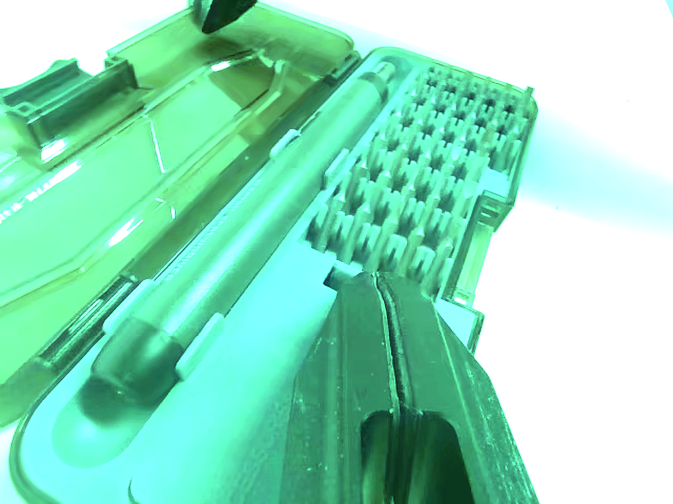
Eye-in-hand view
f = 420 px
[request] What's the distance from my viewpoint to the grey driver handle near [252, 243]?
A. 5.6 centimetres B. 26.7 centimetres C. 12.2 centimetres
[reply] C
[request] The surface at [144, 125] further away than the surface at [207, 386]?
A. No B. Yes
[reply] B
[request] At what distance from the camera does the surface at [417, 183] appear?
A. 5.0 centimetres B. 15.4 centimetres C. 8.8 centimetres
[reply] B
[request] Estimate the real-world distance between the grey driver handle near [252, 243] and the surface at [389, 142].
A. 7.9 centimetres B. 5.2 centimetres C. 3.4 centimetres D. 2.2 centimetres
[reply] A
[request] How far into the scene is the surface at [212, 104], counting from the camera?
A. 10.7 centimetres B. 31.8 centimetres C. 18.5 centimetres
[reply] C
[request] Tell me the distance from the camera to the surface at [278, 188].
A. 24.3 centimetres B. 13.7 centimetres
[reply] B
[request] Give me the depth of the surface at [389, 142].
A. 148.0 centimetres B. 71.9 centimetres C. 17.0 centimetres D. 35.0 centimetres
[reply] C
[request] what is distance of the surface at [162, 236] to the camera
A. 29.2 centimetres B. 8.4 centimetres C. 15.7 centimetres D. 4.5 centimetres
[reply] C
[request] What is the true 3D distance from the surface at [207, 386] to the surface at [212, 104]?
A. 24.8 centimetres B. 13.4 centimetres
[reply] B
